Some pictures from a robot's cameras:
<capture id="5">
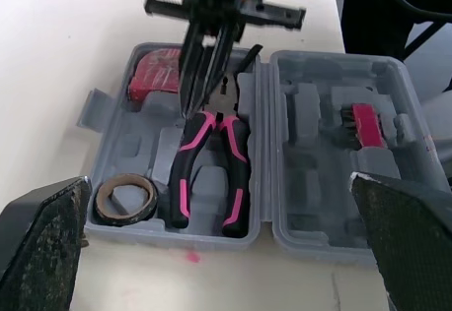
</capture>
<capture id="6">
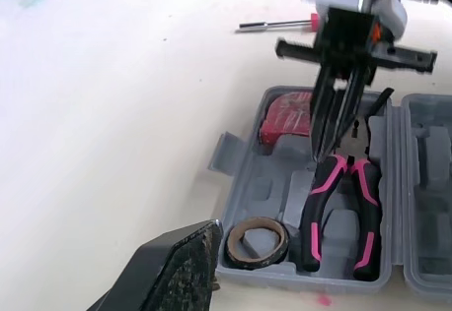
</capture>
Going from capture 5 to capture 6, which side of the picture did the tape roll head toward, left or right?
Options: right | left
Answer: right
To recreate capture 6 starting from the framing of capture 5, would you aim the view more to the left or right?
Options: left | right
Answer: left
